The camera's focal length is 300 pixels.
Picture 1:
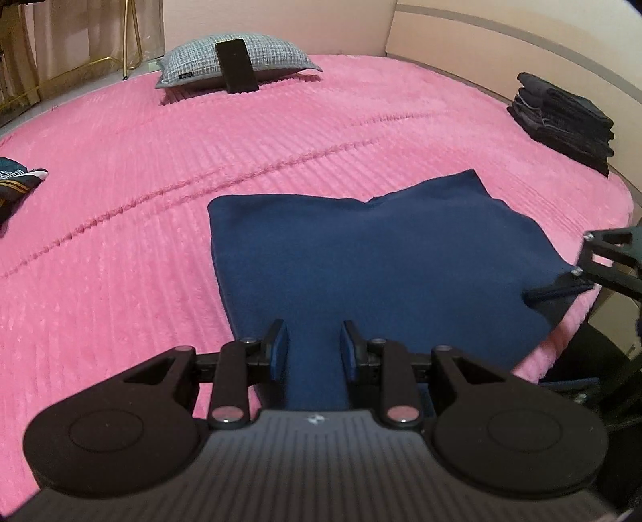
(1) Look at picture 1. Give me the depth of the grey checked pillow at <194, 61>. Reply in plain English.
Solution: The distance between the lens and the grey checked pillow at <194, 61> is 56.8 cm.
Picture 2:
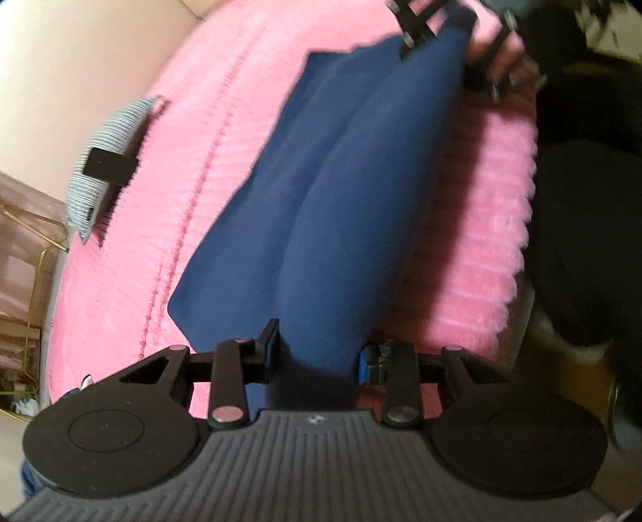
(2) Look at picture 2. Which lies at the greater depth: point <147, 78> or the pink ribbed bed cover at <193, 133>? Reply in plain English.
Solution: Between point <147, 78> and the pink ribbed bed cover at <193, 133>, the one lying at greater depth is point <147, 78>.
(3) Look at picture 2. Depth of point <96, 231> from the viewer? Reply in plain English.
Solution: The camera depth at point <96, 231> is 75.9 cm.
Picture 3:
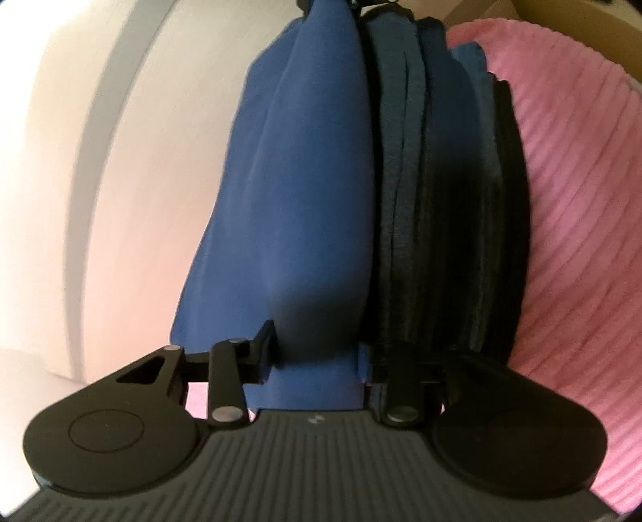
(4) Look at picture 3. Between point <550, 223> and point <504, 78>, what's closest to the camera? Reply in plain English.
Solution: Looking at point <550, 223> and point <504, 78>, what sits nearer the lens is point <550, 223>.
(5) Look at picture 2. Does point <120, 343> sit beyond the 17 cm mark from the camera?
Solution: Yes.
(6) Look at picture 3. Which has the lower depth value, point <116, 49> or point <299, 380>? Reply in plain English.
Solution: Out of point <116, 49> and point <299, 380>, closest to the camera is point <299, 380>.
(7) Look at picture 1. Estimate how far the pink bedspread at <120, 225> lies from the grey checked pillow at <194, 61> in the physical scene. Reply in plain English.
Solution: Measured point to point, the grey checked pillow at <194, 61> and the pink bedspread at <120, 225> are 54.8 cm apart.
